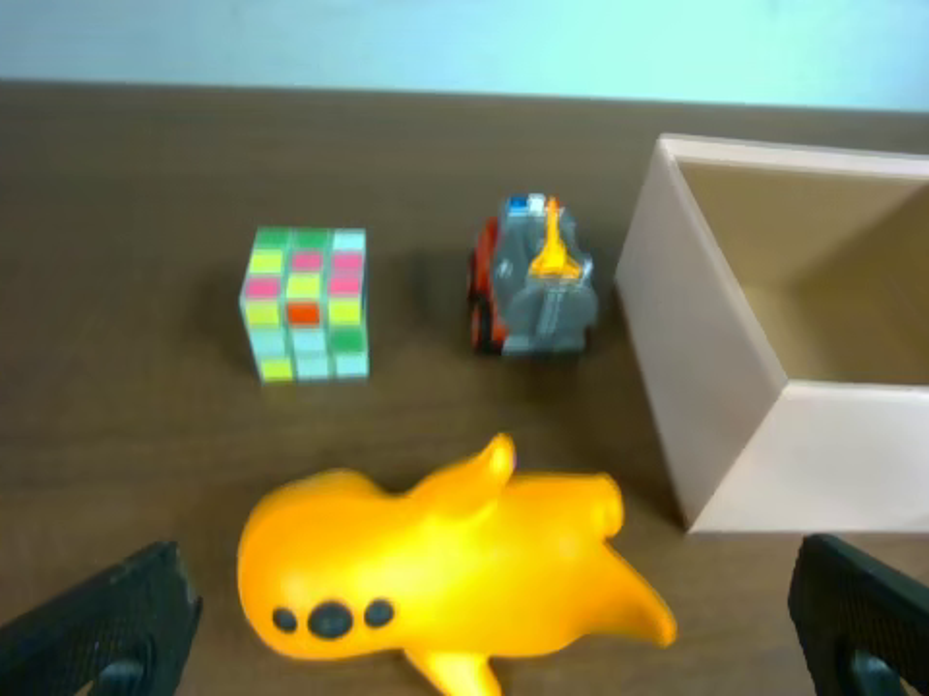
After a horizontal flip of the image, would the pastel puzzle cube near (x=306, y=281) sit on the right side of the orange toy animal? Answer: yes
Which direction, right or left in the image, do you nudge the pastel puzzle cube near (x=306, y=281) to move it farther from the orange toy animal? Answer: left
